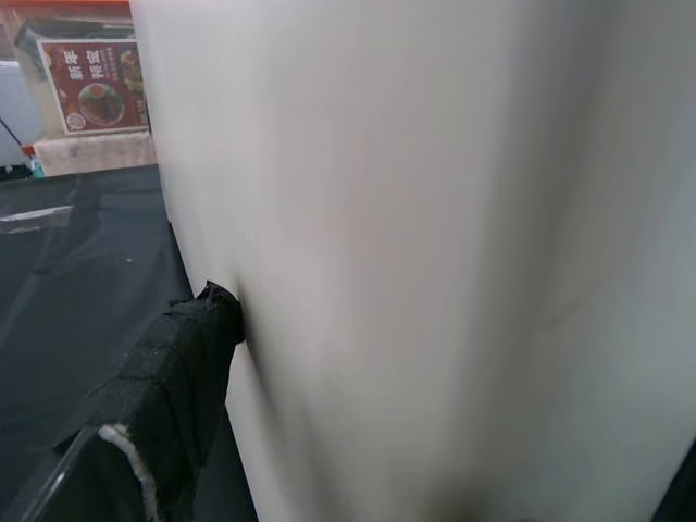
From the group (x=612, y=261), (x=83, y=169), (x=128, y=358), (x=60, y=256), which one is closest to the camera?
(x=612, y=261)

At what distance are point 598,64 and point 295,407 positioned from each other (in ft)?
0.232

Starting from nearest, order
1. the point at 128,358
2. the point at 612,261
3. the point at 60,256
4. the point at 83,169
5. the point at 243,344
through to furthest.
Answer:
1. the point at 612,261
2. the point at 128,358
3. the point at 243,344
4. the point at 60,256
5. the point at 83,169

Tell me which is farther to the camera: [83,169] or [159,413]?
[83,169]

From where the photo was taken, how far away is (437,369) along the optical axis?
5.5 cm

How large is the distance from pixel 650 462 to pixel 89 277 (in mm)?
438

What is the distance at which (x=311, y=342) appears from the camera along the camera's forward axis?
0.229ft

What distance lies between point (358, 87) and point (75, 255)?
0.466 m

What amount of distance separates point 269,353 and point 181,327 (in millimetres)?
20

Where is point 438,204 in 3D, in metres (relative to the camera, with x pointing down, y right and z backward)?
(-0.006, 0.010, -0.049)

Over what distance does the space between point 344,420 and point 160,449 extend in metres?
0.026

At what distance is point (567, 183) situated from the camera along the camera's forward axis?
0.143 feet

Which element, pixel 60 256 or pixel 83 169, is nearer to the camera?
pixel 60 256

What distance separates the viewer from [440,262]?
51 mm

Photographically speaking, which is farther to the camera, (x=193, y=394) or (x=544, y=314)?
(x=193, y=394)

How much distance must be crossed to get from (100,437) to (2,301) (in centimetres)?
39.3

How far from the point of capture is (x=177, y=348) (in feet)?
0.236

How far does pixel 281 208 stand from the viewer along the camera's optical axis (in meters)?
0.069

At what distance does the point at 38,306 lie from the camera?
1.174 feet

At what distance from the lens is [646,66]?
0.039m

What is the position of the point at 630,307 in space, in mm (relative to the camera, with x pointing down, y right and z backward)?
(5, 30, -47)

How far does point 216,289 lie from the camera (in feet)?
0.328

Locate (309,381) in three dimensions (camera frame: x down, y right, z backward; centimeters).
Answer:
(2.0, -0.7, -7.4)
